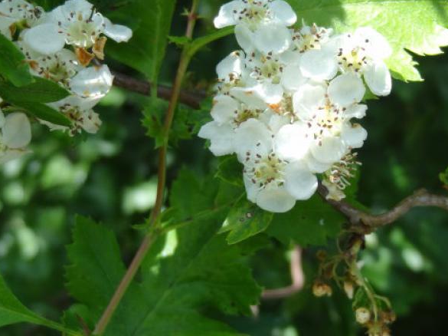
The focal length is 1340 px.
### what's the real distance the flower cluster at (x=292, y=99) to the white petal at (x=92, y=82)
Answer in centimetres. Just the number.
3.9

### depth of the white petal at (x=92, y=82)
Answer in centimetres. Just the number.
25.4

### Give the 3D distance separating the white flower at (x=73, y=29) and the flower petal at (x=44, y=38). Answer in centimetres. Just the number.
0.6

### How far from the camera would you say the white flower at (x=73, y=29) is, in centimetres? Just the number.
25.3

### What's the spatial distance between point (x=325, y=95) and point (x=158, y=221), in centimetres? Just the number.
4.4

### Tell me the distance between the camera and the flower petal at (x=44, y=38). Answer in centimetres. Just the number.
25.1

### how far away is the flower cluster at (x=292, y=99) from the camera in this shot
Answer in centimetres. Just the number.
24.8

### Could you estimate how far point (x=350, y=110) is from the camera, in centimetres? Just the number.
24.7

